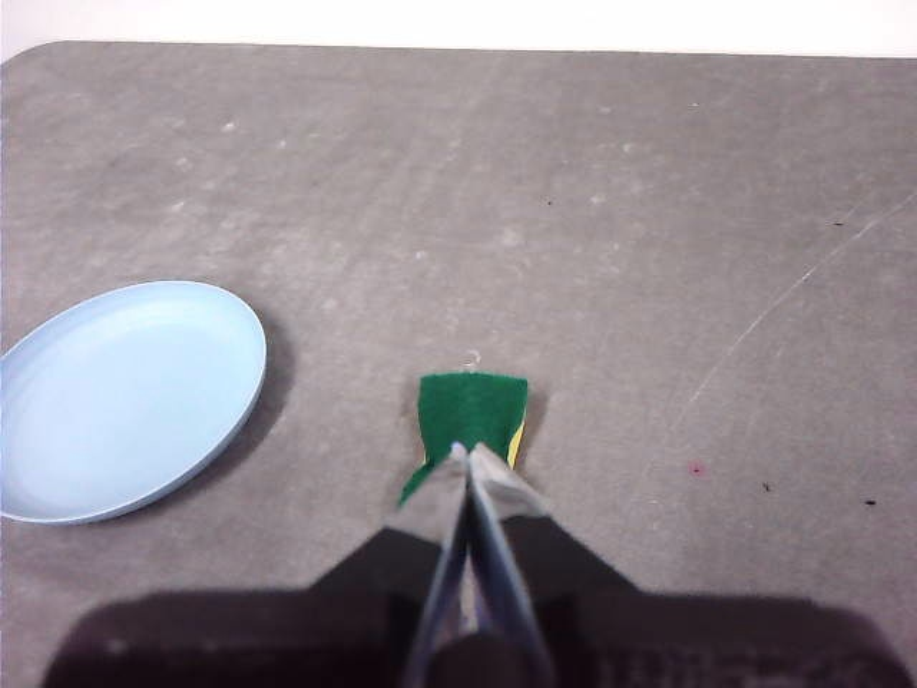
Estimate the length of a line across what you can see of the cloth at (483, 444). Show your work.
Real span: about 6.0 cm
Opposite edges: (420, 434), (519, 451)
Span in pixels = sqrt((519 - 420)^2 + (451 - 434)^2) = 100 px
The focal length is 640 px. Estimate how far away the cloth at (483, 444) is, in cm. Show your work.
Distance = focal length * real span / span in pixels = 640 * 6.0 / 100 = 38.4 cm
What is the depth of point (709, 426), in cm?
39.6
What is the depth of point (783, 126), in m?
0.60
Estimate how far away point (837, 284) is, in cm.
46.4
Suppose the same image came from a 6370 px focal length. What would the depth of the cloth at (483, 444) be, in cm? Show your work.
Distance = focal length * real span / span in pixels = 6370 * 6.0 / 100 = 382.2 cm
